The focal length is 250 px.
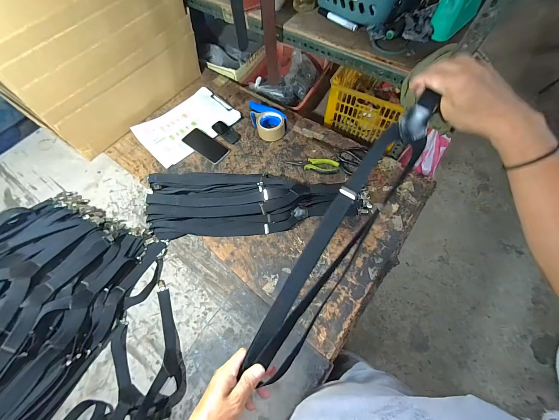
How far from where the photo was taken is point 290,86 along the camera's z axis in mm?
1077

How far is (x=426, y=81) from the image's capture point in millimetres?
351

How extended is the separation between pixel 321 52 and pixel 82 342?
3.033ft

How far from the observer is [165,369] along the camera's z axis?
530 millimetres

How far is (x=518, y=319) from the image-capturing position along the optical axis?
1225 millimetres

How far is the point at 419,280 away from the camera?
132.2 centimetres

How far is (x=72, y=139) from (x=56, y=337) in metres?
0.540

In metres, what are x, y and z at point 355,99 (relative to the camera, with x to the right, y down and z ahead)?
(0.257, -0.370, 0.851)

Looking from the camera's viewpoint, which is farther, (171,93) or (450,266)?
(450,266)

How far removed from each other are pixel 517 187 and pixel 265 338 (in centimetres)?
38.8

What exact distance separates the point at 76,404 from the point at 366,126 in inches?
43.23

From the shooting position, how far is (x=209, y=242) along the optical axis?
715mm

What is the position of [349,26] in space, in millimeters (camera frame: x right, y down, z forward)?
(184, -482, 666)

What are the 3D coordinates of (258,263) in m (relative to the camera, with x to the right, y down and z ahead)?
(-0.057, 0.143, 0.684)

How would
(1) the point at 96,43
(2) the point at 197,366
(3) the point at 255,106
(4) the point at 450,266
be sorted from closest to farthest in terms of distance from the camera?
(2) the point at 197,366 < (1) the point at 96,43 < (3) the point at 255,106 < (4) the point at 450,266

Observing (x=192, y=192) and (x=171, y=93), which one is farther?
(x=171, y=93)

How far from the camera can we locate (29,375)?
1.696ft

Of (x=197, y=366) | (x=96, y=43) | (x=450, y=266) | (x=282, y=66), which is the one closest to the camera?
(x=197, y=366)

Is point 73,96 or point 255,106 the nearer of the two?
point 73,96

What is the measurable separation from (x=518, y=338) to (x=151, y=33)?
1967 millimetres

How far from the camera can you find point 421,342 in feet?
4.122

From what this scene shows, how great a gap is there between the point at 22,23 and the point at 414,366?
5.842 ft

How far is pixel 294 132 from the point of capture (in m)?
0.874
